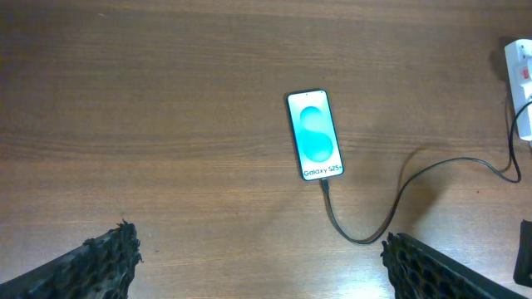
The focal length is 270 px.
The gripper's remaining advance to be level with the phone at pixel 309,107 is 40.4 centimetres.
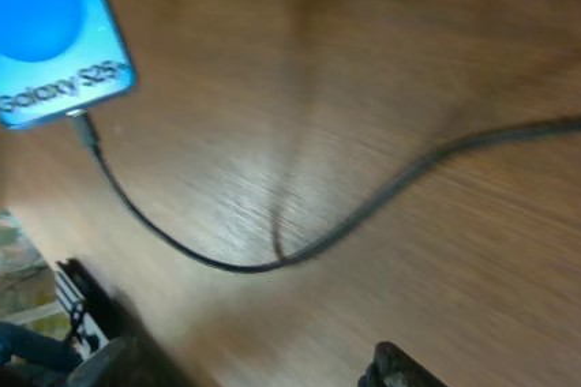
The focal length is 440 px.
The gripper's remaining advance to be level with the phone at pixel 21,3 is 15.4 centimetres.
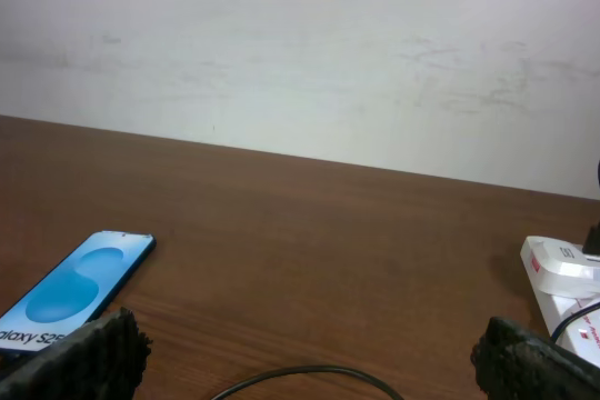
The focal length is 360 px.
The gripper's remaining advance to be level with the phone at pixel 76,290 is 19.0 centimetres.
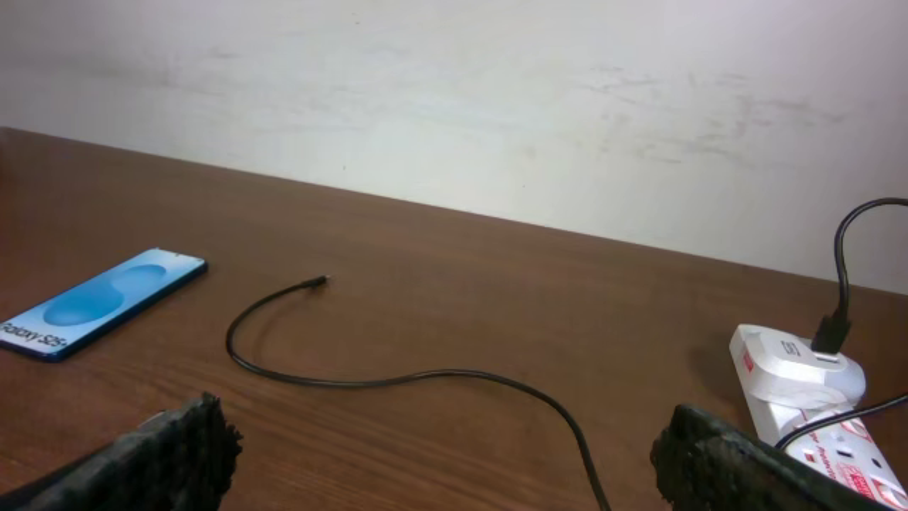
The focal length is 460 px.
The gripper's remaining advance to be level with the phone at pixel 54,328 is 23.1 centimetres.
